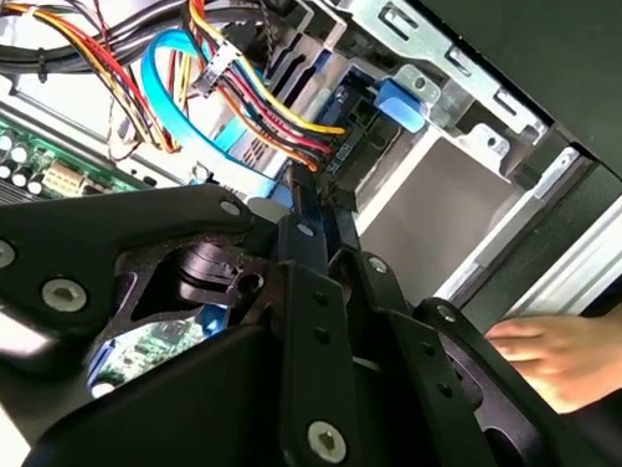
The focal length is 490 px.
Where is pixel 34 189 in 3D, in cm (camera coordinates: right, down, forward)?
(-16.2, -2.6, 27.7)

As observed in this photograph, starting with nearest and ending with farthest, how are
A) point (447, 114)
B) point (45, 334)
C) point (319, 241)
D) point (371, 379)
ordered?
point (45, 334) → point (371, 379) → point (319, 241) → point (447, 114)

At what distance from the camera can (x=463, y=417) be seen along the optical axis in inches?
3.21

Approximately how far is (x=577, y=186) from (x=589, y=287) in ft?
1.066

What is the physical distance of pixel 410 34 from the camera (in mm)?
143

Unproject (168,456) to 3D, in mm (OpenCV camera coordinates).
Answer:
(-18, 28, 59)

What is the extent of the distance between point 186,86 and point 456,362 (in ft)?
0.555

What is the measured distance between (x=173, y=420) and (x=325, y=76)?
0.144m

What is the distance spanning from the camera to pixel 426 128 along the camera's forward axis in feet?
0.573

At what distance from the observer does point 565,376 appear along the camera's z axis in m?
0.431

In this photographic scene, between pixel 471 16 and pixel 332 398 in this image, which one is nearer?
pixel 332 398

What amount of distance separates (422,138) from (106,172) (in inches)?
8.07

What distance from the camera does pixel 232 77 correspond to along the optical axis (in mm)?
149

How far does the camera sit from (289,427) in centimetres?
6.3

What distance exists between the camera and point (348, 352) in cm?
8.3

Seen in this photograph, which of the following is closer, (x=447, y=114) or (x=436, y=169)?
(x=447, y=114)

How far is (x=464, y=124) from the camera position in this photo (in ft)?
0.570

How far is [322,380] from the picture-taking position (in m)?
0.074

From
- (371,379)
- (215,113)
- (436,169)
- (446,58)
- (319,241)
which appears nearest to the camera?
(371,379)

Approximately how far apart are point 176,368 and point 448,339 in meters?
0.068

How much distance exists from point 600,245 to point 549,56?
333 millimetres

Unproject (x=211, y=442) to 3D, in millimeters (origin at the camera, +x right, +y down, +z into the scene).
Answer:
(-13, 28, 64)

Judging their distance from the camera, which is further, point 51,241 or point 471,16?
point 471,16
